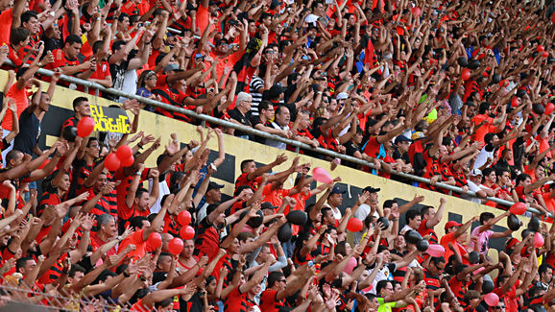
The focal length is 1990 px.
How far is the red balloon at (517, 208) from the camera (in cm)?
2753.1
